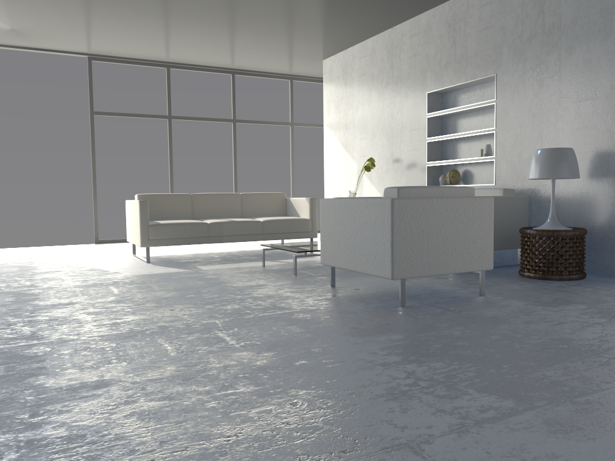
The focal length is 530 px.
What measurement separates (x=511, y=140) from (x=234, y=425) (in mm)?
3958

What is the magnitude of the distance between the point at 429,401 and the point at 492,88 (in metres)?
4.17

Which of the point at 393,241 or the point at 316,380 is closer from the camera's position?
the point at 316,380

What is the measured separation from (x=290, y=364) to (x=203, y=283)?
1.98 meters

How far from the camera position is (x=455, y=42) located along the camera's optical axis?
5.15m

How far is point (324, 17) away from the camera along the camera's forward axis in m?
5.66

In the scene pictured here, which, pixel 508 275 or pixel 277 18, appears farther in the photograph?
pixel 277 18

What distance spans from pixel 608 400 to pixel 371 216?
1627 millimetres

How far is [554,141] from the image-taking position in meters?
4.23

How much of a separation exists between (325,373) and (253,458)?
63 cm

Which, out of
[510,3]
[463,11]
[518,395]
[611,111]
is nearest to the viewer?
[518,395]

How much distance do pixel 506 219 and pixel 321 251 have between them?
1.73 meters

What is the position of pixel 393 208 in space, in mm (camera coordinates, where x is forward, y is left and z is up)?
(2822, -454, 116)

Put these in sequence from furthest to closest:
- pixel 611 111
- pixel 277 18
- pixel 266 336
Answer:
pixel 277 18 → pixel 611 111 → pixel 266 336

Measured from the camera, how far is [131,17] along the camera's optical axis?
220 inches

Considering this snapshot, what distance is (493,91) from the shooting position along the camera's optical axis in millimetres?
5029

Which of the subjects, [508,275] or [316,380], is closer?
[316,380]

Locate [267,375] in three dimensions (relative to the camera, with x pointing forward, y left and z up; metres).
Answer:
(1.82, 0.14, -0.50)

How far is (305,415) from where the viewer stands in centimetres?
149

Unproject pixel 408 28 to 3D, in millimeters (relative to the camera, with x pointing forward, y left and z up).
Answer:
(5768, -1096, 2189)

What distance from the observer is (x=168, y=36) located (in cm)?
624

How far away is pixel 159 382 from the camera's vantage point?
5.80ft

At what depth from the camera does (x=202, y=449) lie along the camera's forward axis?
1297 millimetres
